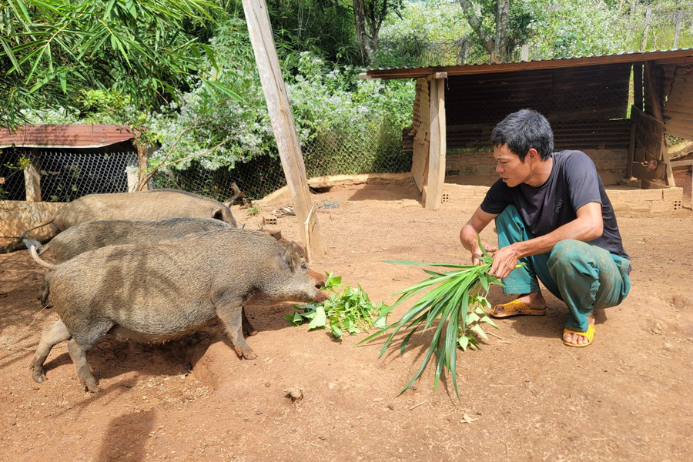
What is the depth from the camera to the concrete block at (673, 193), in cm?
864.8
